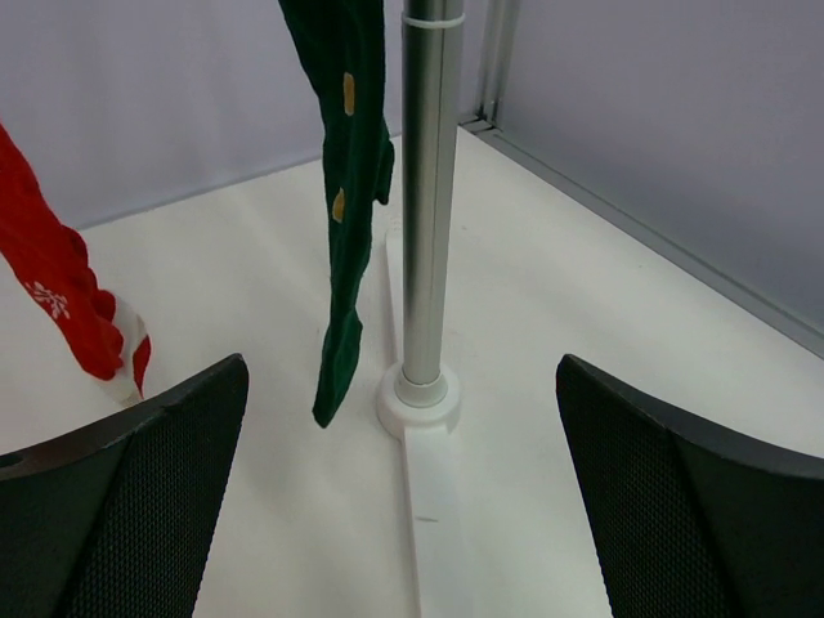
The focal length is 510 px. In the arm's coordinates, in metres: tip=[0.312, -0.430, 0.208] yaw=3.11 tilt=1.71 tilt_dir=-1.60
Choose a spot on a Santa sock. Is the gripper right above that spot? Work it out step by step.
Santa sock: pixel (46, 256)
Where the gripper would land: (393, 598)
Error right in the picture ≈ -0.129 m
Error up in the picture ≈ 0.050 m
Picture right, in the arm's axes = (cos(yaw), sin(yaw)) = (cos(3.11), sin(3.11)) = (-1.000, 0.032)
Picture up, in the arm's axes = (-sin(yaw), cos(yaw)) = (-0.032, -1.000)
Move = error right * picture right + error up * picture up = -0.129 * (-1.000, 0.032) + 0.050 * (-0.032, -1.000) = (0.127, -0.054) m
New position = tip + move = (0.312, -0.430) + (0.127, -0.054) = (0.439, -0.484) m
Length of the move = sqrt(0.127^2 + (-0.054)^2) = 0.138 m
Lined up (within 0.02 m)? 0.138 >= 0.02, so no
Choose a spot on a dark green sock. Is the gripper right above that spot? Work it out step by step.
Dark green sock: pixel (322, 35)
Where the gripper would land: (393, 598)
Error right in the picture ≈ -0.028 m
Error up in the picture ≈ 0.080 m
Picture right, in the arm's axes = (cos(yaw), sin(yaw)) = (cos(3.11), sin(3.11)) = (-1.000, 0.032)
Picture up, in the arm's axes = (-sin(yaw), cos(yaw)) = (-0.032, -1.000)
Move = error right * picture right + error up * picture up = -0.028 * (-1.000, 0.032) + 0.080 * (-0.032, -1.000) = (0.025, -0.081) m
New position = tip + move = (0.312, -0.430) + (0.025, -0.081) = (0.337, -0.511) m
Length of the move = sqrt(0.025^2 + (-0.081)^2) = 0.085 m
Lined up (within 0.02 m)? 0.085 >= 0.02, so no
